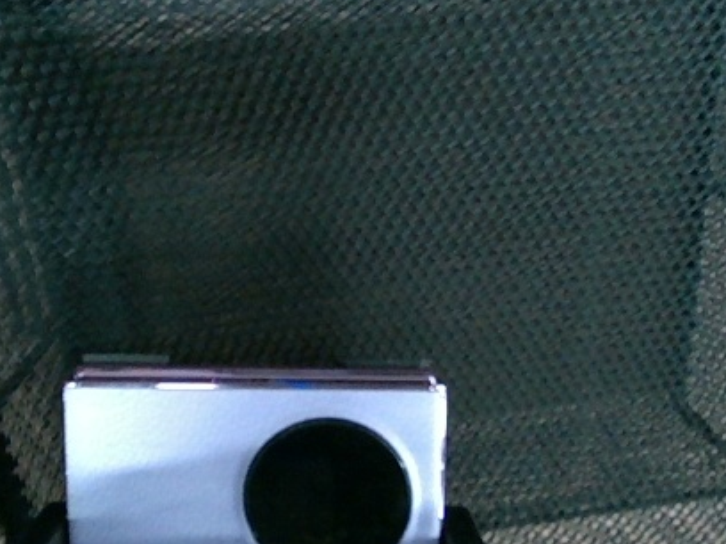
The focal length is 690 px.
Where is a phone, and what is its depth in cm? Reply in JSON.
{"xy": [255, 511], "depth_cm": 13.0}
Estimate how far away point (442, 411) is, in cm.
12.8
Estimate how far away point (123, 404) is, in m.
0.128
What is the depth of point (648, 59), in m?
0.259
